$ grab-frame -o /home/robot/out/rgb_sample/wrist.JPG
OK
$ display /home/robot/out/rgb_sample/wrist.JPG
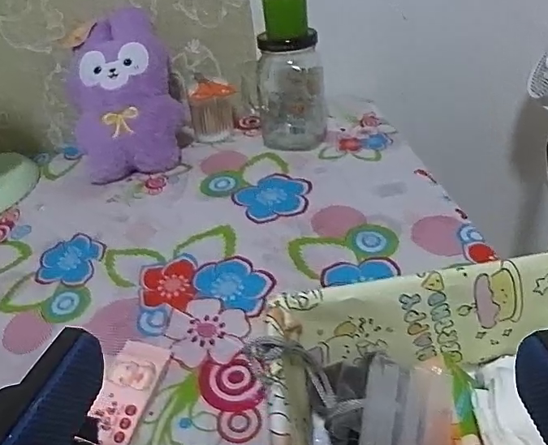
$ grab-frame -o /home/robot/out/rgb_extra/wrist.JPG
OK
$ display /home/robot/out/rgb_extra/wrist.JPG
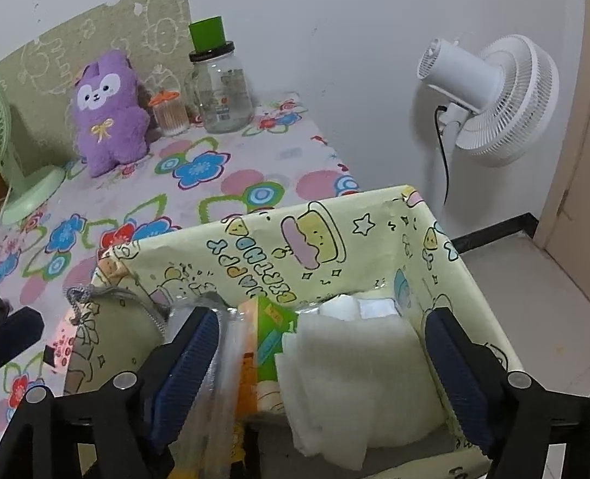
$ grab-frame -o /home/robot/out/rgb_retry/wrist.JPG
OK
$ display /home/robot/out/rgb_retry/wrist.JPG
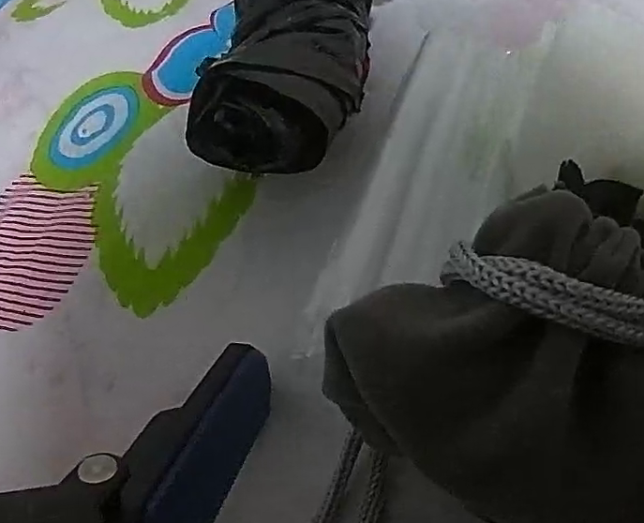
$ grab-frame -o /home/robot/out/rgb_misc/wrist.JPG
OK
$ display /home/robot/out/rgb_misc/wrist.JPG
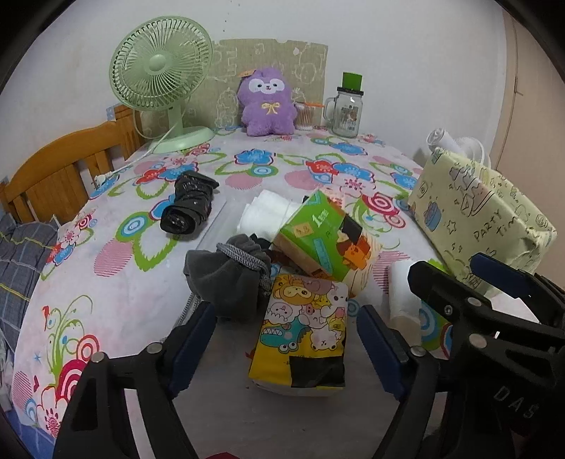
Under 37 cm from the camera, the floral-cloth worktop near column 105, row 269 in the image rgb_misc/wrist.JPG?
yes
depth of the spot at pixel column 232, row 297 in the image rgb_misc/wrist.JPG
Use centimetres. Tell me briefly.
I'd estimate 12.7 cm.
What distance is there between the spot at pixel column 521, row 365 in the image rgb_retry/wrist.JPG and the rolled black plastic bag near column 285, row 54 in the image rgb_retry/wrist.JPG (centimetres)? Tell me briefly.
Straight line: 9.7 cm.
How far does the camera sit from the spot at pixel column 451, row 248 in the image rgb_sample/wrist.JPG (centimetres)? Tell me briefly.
Close to 42.4 cm.
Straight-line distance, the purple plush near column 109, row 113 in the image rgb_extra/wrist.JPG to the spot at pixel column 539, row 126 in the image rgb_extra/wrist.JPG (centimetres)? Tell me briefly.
About 71.4 cm.
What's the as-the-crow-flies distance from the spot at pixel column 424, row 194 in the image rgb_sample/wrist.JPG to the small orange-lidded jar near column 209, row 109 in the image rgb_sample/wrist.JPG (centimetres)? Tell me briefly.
About 29.2 cm apart.
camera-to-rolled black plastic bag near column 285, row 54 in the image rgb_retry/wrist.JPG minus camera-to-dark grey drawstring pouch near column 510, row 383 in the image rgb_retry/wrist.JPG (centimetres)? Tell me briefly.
That's about 6.0 cm.
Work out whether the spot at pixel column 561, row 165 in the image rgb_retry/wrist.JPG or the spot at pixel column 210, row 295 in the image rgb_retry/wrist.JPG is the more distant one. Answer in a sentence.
The spot at pixel column 210, row 295 in the image rgb_retry/wrist.JPG sits farther back.
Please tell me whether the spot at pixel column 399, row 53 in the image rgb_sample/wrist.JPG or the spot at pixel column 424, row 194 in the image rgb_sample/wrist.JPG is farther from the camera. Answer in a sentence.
The farther one is the spot at pixel column 399, row 53 in the image rgb_sample/wrist.JPG.
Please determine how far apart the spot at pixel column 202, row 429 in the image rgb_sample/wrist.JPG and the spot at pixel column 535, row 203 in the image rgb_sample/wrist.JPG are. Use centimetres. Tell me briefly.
84.5 cm or so.
